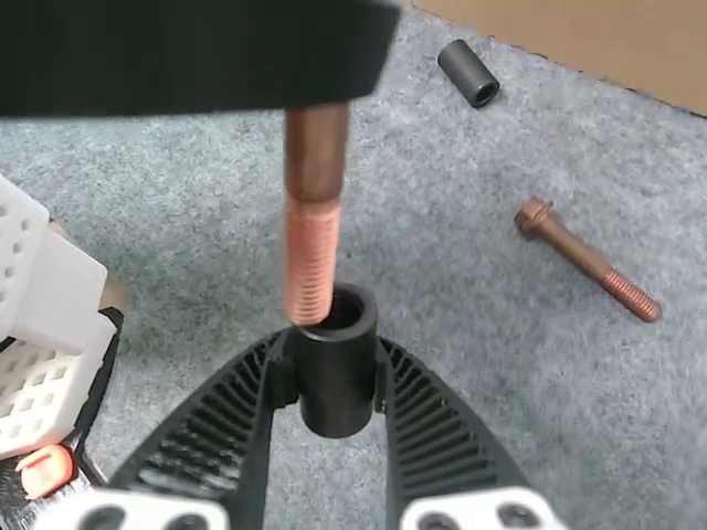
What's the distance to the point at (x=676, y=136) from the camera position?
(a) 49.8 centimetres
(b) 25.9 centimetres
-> b
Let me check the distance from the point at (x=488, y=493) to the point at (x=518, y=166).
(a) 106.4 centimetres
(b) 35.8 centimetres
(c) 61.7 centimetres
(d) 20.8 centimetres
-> d
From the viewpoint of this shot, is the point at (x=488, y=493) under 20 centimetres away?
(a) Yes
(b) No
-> a
